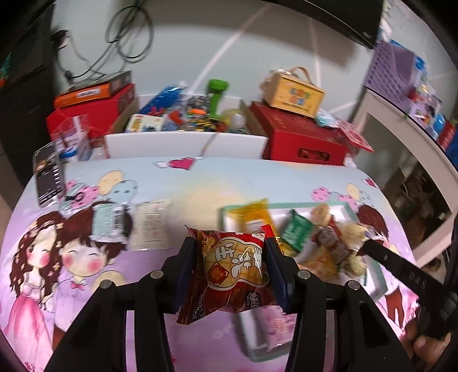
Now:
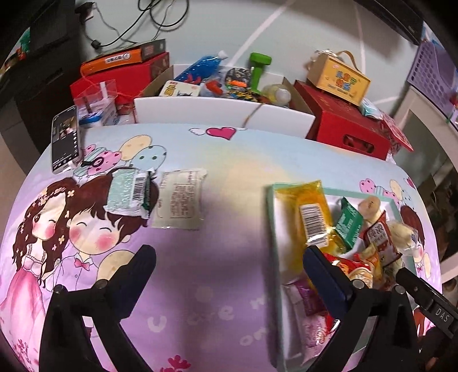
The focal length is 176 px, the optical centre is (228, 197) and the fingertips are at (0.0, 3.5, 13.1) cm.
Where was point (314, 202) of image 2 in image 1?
[258, 218]
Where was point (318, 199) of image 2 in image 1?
[263, 215]
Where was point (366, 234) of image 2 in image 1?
[317, 237]
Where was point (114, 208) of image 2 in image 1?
[99, 237]
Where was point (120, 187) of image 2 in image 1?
[102, 219]
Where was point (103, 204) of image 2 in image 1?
[89, 234]
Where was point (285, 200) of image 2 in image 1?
[237, 218]
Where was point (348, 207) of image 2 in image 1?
[296, 216]
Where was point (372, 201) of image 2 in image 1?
[322, 208]
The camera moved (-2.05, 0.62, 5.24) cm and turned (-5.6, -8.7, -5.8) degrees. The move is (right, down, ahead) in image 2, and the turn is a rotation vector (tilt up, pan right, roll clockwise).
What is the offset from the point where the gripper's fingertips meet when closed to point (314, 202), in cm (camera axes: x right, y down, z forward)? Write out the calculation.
In image 1: (258, 218)
Lens distortion: too large to triangulate
Estimated depth ≈ 18.4 cm
Right of the camera ≈ 9.8 cm
Down from the camera ≈ 0.6 cm
From the fingertips = (right, down, depth) - fingertips = (9.8, 0.6, 18.4) - (0.0, 3.5, 13.1) = (9.8, -2.9, 5.3) cm
Would closing now pinch that exact spot? no
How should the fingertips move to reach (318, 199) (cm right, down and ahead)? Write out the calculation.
In image 1: (263, 215)
Lens distortion: too large to triangulate
Estimated depth ≈ 18.7 cm
Right of the camera ≈ 10.6 cm
Down from the camera ≈ 0.3 cm
From the fingertips = (right, down, depth) - fingertips = (10.6, 0.3, 18.7) - (0.0, 3.5, 13.1) = (10.6, -3.2, 5.6) cm
Would closing now pinch that exact spot? no
